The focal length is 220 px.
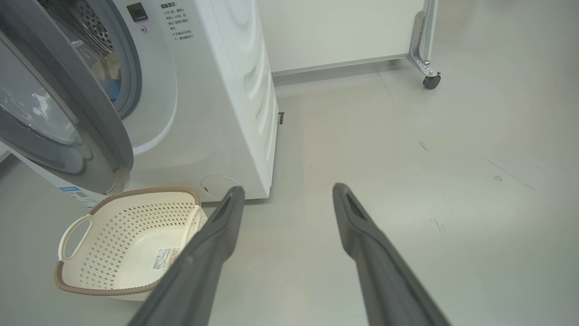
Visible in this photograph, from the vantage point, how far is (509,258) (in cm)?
42.6

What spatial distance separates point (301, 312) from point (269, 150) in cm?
39.0

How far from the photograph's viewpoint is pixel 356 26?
0.866 metres

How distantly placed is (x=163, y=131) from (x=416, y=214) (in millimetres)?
593

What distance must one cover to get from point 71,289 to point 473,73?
4.538 feet

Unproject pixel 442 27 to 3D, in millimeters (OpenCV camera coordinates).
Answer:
(881, -778, 1238)

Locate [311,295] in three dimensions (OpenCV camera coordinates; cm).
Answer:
(4.8, 26.4, 44.5)

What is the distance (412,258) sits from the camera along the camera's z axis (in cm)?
46.0

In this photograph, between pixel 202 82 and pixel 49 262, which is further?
pixel 49 262

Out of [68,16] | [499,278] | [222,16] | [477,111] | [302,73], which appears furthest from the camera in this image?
[302,73]

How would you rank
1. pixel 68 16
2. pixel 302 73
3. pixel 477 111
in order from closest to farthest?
pixel 68 16 → pixel 477 111 → pixel 302 73

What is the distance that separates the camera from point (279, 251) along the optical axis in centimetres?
52.0

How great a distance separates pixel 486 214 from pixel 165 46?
718mm

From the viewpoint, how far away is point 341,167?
66.4cm

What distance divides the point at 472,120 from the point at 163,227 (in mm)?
989

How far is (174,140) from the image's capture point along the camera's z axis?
453 millimetres

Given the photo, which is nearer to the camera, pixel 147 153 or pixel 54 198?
pixel 147 153

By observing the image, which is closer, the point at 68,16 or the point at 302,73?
the point at 68,16

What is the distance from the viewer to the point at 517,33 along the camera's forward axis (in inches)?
41.29

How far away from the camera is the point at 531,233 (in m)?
0.447

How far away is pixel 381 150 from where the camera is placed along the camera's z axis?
26.98 inches

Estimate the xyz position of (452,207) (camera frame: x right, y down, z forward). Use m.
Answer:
(0.389, 0.104, 0.523)

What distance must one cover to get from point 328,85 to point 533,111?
0.714m
